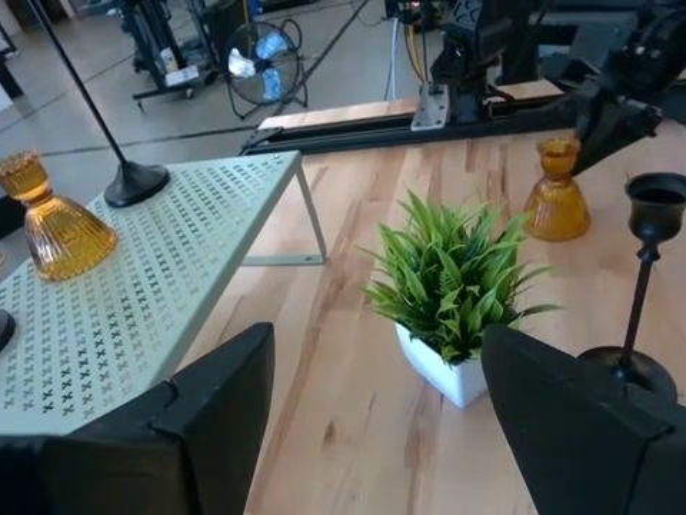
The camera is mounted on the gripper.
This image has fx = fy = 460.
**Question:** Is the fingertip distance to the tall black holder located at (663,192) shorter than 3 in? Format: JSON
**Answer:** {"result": false}

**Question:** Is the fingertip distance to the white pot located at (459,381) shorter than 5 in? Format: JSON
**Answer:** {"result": false}

